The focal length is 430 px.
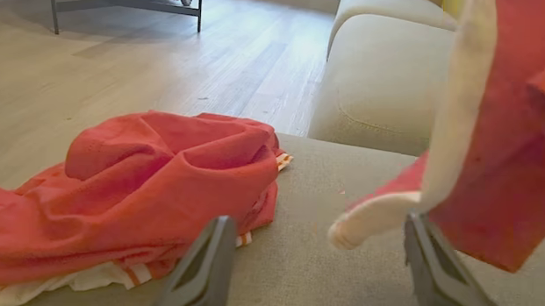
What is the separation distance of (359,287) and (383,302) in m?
0.019

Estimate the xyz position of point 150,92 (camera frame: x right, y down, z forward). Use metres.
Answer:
(-0.417, -0.207, 1.565)

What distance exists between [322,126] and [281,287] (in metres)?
0.504

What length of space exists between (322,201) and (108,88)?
4.389ft

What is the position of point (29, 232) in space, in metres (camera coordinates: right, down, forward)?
(-0.134, 0.045, 0.248)

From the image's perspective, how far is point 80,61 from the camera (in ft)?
5.722

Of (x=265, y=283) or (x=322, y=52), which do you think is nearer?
(x=265, y=283)

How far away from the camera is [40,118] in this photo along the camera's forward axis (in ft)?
4.215

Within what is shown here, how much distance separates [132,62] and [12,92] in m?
0.502

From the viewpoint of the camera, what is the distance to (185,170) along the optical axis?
0.810ft

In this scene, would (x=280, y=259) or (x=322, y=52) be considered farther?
(x=322, y=52)

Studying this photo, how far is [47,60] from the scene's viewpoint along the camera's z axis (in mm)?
1694

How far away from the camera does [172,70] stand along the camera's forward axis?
180.5cm

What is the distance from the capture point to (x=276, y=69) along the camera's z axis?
6.700 ft

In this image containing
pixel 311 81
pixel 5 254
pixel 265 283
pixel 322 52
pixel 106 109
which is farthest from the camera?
pixel 322 52

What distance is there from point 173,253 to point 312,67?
6.658 feet

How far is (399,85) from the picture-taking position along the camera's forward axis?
2.618 feet

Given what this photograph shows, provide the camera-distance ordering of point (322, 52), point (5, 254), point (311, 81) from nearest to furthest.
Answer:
1. point (5, 254)
2. point (311, 81)
3. point (322, 52)

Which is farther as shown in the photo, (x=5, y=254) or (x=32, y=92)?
(x=32, y=92)

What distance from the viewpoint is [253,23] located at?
9.456 feet

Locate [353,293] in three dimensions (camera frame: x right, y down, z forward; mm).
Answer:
(53, 91, 269)

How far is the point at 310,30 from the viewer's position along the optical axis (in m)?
2.976

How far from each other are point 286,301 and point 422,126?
0.491m
